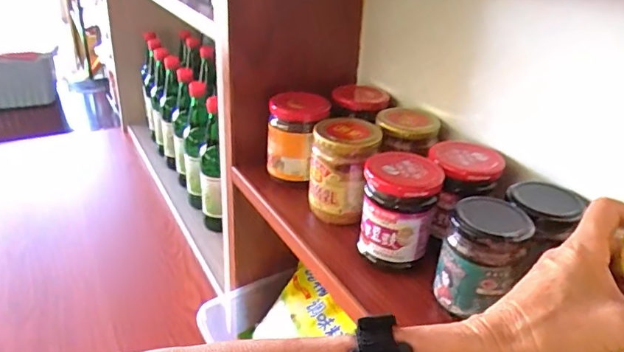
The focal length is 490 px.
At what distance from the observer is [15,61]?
49.86 inches

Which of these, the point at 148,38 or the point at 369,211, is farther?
the point at 148,38

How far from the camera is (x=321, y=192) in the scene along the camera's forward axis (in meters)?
0.48

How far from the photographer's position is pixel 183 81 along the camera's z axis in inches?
36.72

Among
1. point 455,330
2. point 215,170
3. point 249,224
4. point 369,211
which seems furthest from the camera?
point 215,170

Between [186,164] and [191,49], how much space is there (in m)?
0.31

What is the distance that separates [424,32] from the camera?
52.8 cm

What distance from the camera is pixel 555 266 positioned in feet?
0.96

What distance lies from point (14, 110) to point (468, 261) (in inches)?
55.31

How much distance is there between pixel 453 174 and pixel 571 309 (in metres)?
0.17

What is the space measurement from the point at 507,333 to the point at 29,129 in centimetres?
145.2

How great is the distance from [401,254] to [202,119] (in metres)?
0.63

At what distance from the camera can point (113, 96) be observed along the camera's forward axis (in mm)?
1478

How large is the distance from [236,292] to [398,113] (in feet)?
1.09

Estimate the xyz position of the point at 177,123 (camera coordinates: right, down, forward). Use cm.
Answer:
(-26.6, -10.3, 96.5)

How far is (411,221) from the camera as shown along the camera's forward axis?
0.41 metres

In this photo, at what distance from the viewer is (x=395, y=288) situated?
1.415ft

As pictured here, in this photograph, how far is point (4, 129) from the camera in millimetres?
1371

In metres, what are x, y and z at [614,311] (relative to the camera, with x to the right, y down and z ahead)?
(0.161, 0.072, 0.265)

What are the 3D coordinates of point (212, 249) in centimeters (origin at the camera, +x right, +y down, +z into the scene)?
(-18.4, 13.6, 90.9)

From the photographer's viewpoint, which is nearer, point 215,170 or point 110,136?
point 215,170

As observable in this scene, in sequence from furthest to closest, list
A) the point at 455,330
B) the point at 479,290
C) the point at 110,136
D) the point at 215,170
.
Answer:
the point at 110,136 > the point at 215,170 > the point at 479,290 > the point at 455,330

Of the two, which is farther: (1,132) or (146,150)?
(1,132)
